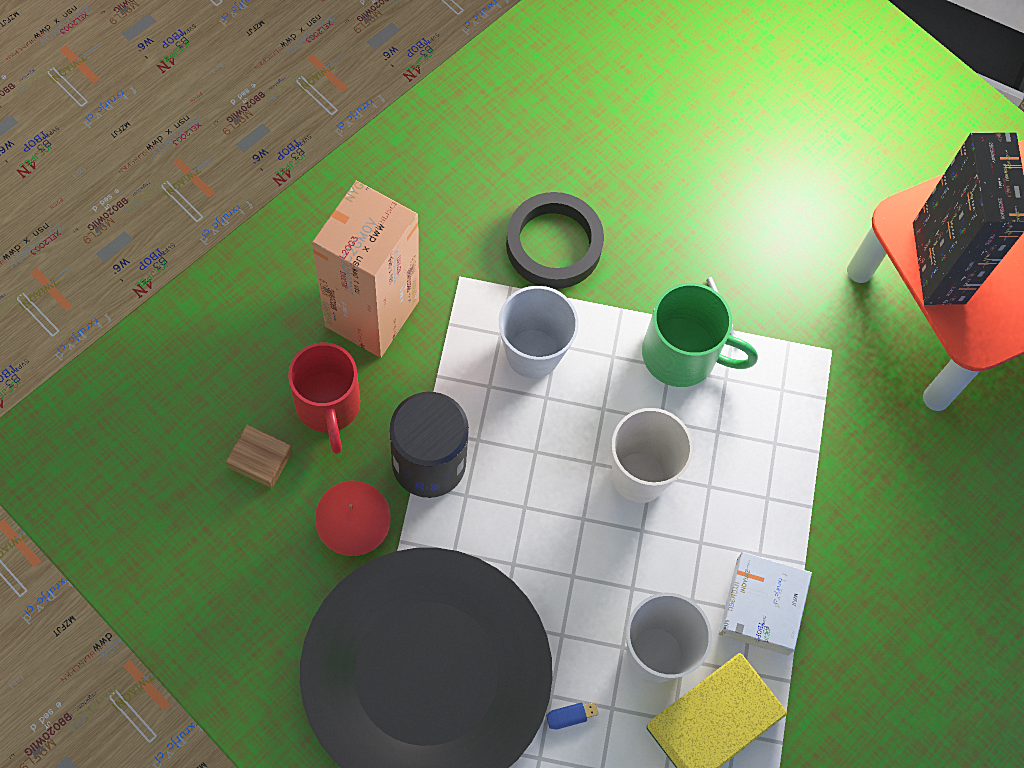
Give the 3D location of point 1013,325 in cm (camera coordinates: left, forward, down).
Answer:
(-48.4, 148.1, -5.6)

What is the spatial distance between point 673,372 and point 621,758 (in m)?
0.383

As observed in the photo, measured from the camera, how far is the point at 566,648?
4.844 feet

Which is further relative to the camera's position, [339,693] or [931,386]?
[931,386]

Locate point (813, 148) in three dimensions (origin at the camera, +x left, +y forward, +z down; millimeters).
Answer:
(-333, 1692, -260)

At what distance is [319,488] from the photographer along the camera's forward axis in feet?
4.996

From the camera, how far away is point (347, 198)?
1419 mm

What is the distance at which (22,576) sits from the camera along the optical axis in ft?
7.142

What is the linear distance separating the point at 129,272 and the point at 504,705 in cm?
117.7

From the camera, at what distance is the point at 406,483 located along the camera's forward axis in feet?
4.913

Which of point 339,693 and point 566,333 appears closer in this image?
point 339,693

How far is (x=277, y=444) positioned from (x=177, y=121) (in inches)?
43.16

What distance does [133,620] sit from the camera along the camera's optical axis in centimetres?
146.6

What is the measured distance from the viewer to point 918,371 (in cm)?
160.2

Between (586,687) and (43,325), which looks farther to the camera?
(43,325)

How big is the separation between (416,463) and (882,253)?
0.532 metres

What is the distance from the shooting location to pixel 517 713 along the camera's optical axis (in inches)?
56.68

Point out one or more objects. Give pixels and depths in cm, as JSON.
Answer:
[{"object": "box", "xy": [970, 218], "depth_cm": 135.6}, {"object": "sponge", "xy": [717, 717], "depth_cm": 142.3}]
